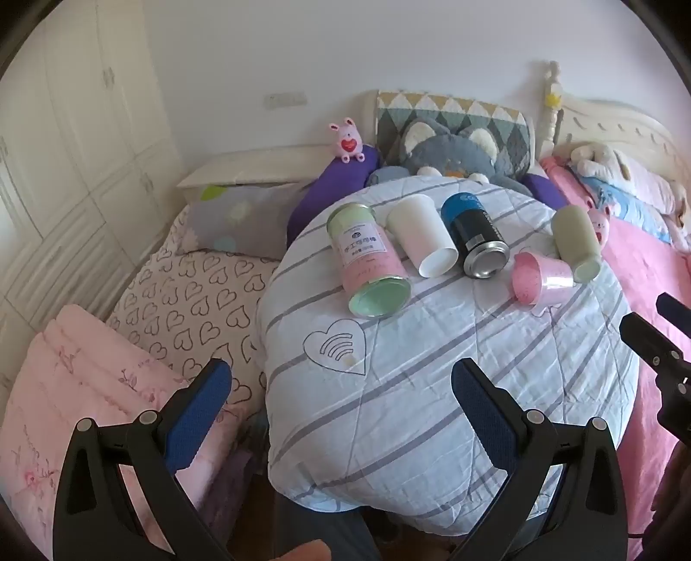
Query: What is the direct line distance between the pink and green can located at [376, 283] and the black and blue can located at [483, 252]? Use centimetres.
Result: Approximately 13.8 cm
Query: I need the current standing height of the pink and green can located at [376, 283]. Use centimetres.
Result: Approximately 6.1 cm
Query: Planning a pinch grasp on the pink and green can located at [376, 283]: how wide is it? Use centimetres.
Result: Approximately 5.8 cm
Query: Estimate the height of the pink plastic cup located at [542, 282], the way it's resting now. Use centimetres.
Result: Approximately 6.0 cm
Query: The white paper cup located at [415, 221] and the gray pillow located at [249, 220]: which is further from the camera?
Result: The gray pillow
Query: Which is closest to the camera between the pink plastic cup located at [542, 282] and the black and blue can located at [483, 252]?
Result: The pink plastic cup
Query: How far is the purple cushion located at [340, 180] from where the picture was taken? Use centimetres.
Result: Approximately 78.9 cm
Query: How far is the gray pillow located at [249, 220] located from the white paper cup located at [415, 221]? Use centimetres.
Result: Approximately 83.5 cm
